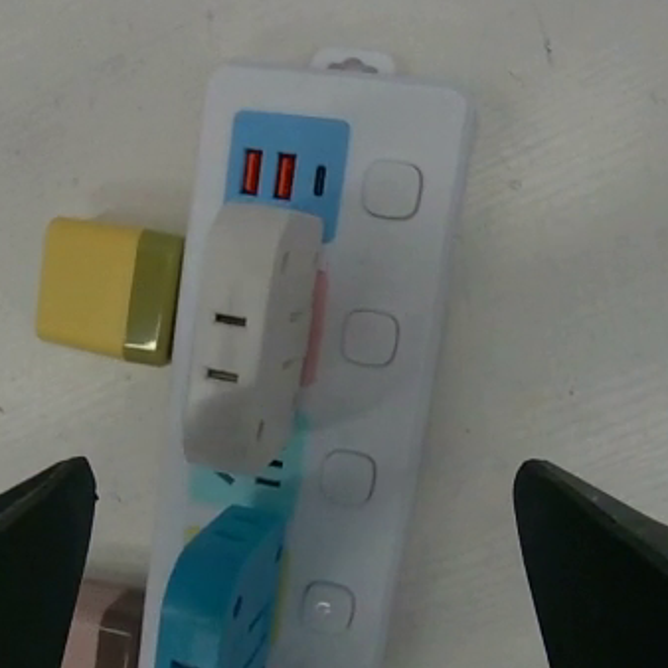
Query: If a laser dot intended for the yellow cube located at 107,275 fell on the white plug located at 251,325, would the dot be off to the right or left of where it should be? Return JSON.
Result: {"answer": "right"}
Query: In a frame centered on the yellow cube located at 107,275 with image x pointing right, is the x coordinate of the blue plug located at 222,587 positive or negative? Return JSON.
Result: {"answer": "positive"}
Query: Going from the bottom of the image toward the top, which do you get to later: the white plug located at 251,325 or the blue plug located at 222,587? Return JSON.
Result: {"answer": "the white plug"}
Query: Is the pixel column number of the blue plug located at 222,587 lower than that of the image's centre column? Return JSON.
Result: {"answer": "yes"}
